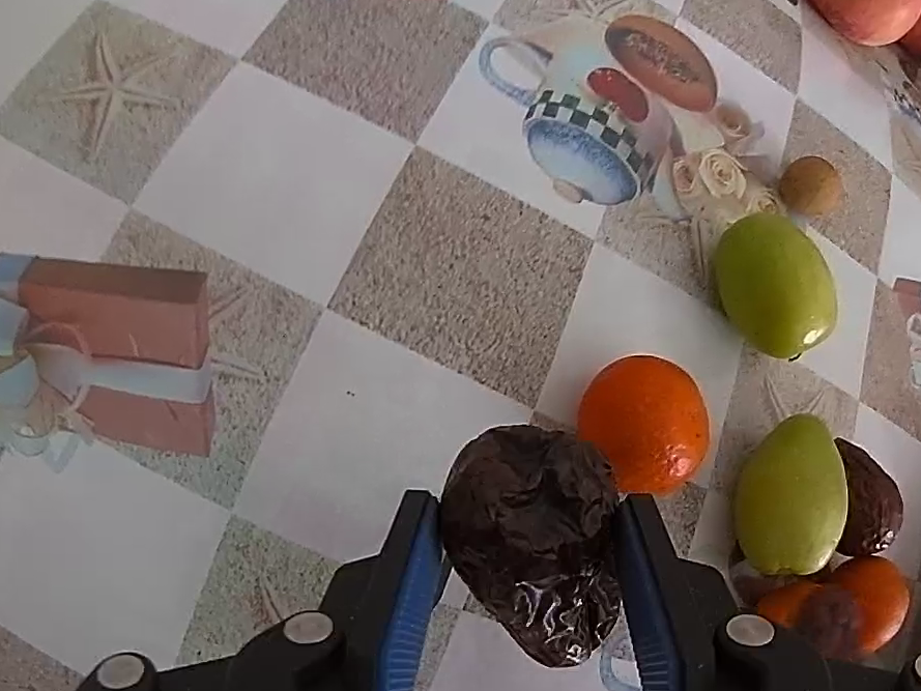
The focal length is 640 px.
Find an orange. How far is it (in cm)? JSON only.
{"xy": [644, 418], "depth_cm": 16.0}
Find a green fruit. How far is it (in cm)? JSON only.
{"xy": [788, 492], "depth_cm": 17.3}
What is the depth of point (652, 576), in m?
0.09
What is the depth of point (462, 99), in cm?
19.8
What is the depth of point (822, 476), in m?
0.17
